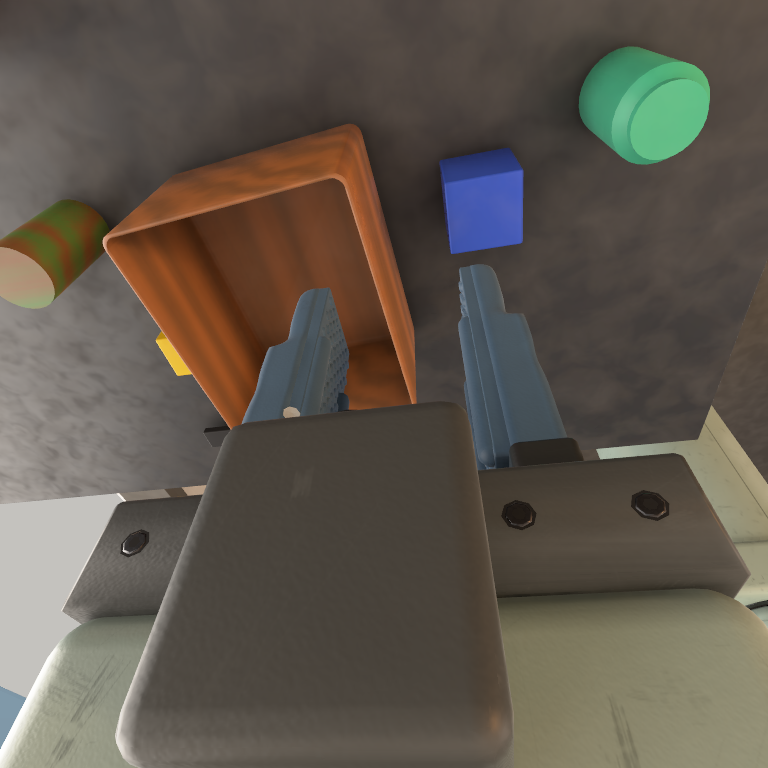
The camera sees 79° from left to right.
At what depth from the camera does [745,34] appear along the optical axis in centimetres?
34.0

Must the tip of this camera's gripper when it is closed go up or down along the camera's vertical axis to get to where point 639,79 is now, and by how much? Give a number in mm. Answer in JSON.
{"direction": "up", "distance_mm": 168}

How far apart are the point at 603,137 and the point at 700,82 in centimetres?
6.2

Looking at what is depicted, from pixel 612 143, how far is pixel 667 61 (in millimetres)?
51

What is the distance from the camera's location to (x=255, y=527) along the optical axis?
4.7 centimetres

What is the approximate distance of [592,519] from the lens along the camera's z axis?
2.54 inches

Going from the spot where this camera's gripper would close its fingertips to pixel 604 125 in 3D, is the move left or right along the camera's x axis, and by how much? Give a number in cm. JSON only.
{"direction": "right", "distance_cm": 14.8}

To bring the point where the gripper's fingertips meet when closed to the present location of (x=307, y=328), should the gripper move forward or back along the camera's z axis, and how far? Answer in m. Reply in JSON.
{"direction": "back", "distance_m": 0.023}

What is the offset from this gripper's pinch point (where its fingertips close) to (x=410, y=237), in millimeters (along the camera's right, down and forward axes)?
(20, -118, 293)

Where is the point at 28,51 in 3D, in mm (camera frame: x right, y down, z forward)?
(-274, -256, 359)

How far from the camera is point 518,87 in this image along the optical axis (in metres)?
0.365

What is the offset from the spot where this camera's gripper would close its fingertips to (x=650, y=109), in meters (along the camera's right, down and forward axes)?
(0.162, -0.149, 0.137)

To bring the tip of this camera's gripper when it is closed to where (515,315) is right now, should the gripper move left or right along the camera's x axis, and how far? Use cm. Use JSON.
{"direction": "right", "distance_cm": 2.8}

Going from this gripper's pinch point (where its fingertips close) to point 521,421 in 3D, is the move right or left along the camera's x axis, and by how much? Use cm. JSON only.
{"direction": "right", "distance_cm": 2.2}

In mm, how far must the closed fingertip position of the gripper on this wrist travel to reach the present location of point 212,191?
245

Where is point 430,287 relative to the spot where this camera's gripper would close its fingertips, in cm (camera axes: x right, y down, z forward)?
(4.3, -7.7, 32.9)

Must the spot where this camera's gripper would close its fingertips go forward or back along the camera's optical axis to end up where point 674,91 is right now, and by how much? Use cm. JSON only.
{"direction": "forward", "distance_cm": 13.0}

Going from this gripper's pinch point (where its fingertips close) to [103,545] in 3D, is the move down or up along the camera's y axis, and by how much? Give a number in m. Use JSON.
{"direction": "down", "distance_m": 0.050}

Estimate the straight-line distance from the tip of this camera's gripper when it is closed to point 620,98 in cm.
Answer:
26.4

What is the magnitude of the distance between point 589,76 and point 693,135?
101 millimetres
